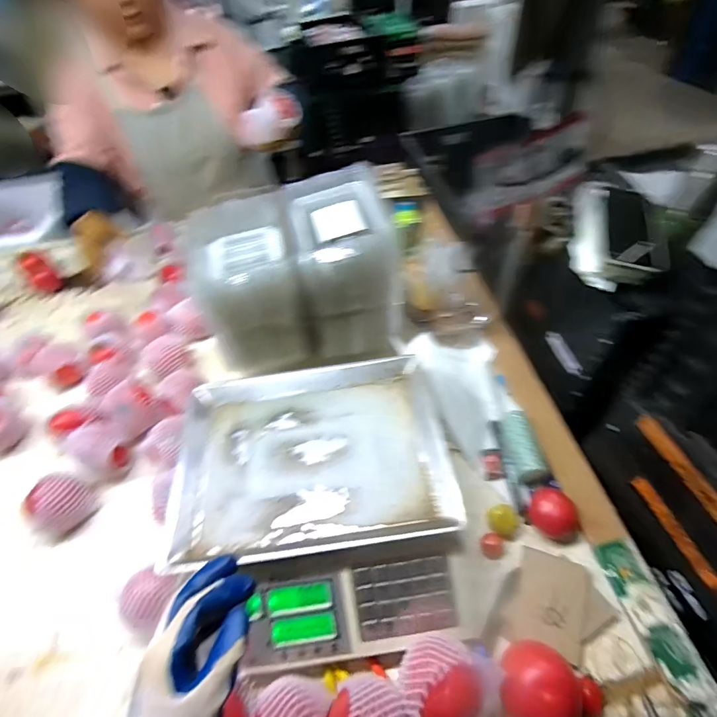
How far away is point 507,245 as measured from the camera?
67.7cm

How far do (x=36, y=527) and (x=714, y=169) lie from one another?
39.97 inches

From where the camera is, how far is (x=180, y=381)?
2.362 feet

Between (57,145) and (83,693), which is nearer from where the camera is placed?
(83,693)

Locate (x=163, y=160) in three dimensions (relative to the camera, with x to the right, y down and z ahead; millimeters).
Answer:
(-477, -484, 973)

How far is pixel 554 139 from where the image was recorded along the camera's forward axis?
0.516 metres

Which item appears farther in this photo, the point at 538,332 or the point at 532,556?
the point at 538,332

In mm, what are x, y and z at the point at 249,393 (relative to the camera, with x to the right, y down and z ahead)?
(-167, 53, 610)

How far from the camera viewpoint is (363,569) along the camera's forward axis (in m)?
0.463

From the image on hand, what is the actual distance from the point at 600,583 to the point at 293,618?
0.379m

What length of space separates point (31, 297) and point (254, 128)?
2.219 feet

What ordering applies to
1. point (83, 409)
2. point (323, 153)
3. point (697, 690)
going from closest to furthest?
1. point (697, 690)
2. point (83, 409)
3. point (323, 153)

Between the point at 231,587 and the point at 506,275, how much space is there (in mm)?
629

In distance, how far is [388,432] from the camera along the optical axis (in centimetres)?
54.0

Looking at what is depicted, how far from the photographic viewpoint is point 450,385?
63.7cm

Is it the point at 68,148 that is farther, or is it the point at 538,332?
the point at 68,148

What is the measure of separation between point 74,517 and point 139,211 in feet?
2.461

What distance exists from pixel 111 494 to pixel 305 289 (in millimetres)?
461

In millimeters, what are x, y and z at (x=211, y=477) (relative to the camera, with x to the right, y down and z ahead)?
(-196, 158, 530)

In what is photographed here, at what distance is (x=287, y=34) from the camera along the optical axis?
223.7 centimetres

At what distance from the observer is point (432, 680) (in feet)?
1.272

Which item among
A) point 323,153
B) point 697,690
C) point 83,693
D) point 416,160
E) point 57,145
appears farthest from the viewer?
point 323,153

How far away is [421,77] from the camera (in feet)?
7.884
